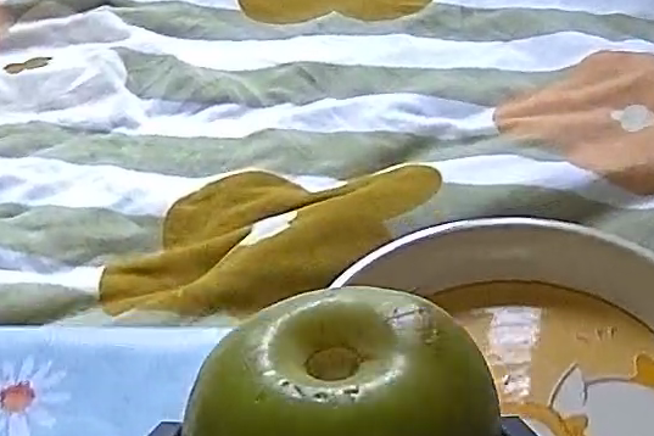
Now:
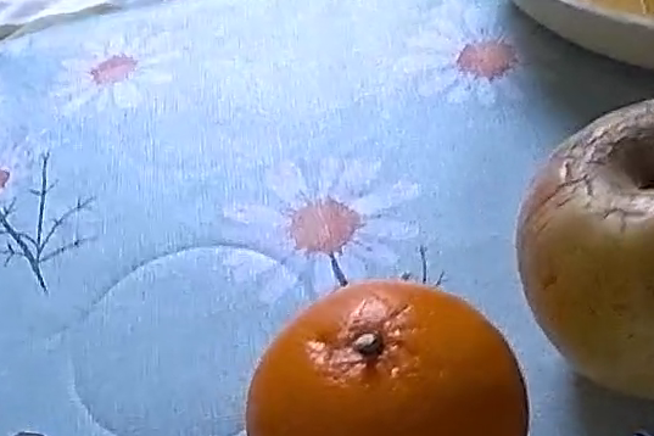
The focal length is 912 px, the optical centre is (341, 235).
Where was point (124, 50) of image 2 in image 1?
[30, 379]
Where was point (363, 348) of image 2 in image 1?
out of view
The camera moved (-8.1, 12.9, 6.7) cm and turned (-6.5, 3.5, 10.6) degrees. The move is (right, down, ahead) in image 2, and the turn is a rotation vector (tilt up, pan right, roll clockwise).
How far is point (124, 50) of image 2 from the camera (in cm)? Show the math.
In image 1: (30, 379)
Lens distortion: too large to triangulate
Depth by eye ≈ 36.1 cm
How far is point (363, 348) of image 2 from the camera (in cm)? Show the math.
In image 1: out of view, so can't triangulate
Depth by eye ≈ 17.8 cm
